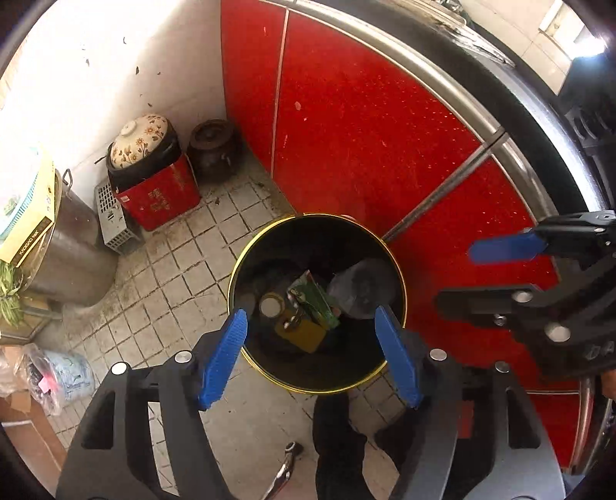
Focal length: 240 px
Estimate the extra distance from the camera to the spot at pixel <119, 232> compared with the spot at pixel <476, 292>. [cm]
53

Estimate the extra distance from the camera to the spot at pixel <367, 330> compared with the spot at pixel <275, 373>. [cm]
13

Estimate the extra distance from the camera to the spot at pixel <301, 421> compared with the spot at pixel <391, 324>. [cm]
55

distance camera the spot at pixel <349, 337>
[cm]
45

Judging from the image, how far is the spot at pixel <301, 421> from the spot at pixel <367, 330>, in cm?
52

